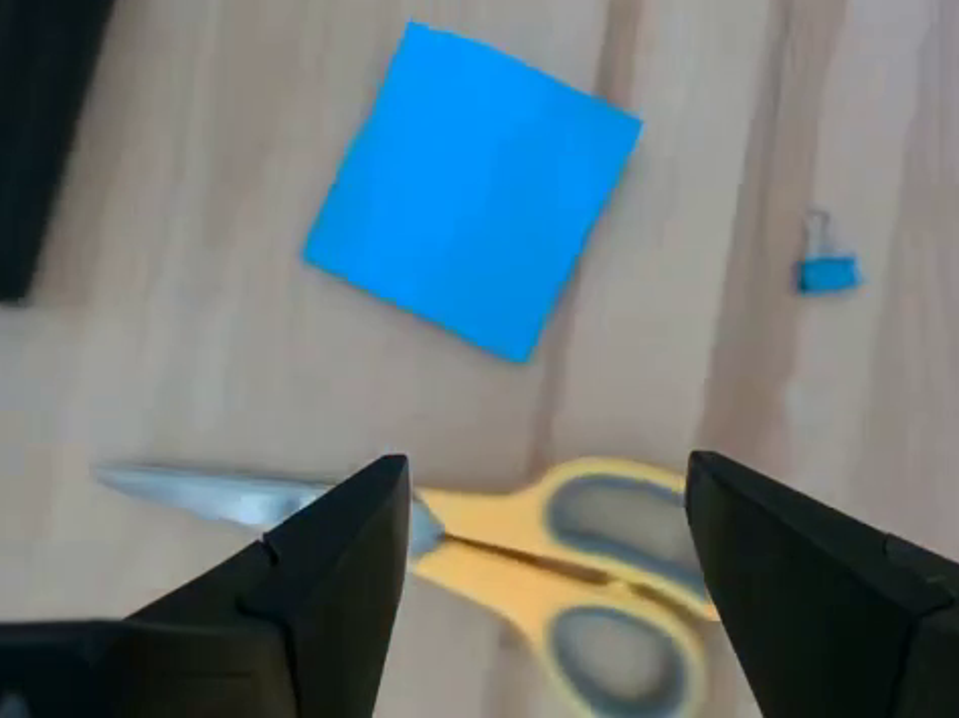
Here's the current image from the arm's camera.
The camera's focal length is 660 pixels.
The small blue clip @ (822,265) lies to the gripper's right.
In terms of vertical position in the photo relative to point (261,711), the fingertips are further up.
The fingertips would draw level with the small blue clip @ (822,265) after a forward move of 9.3 centimetres.
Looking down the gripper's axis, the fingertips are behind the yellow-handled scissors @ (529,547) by 5.7 centimetres.
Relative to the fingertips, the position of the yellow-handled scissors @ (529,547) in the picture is lower.
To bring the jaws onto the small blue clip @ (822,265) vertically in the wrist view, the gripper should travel 1.6 centimetres up.
